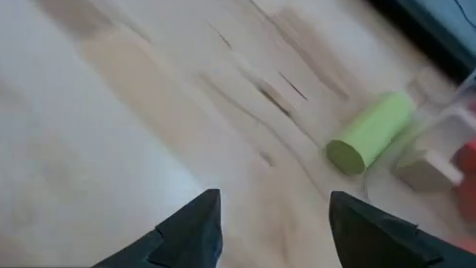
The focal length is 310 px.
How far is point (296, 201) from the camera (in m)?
0.203
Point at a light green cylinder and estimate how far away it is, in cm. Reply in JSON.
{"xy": [355, 148], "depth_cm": 19.7}
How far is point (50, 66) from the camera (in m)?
0.195
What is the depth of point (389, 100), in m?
0.221
